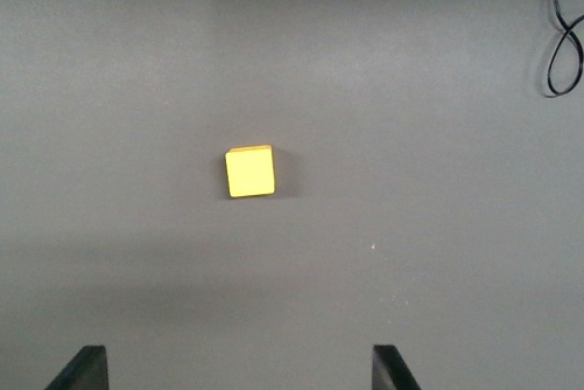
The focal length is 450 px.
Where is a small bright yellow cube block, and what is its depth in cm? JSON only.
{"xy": [251, 176], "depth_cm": 50.7}
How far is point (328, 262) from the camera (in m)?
0.576
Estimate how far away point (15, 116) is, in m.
0.553
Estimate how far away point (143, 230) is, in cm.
57.6
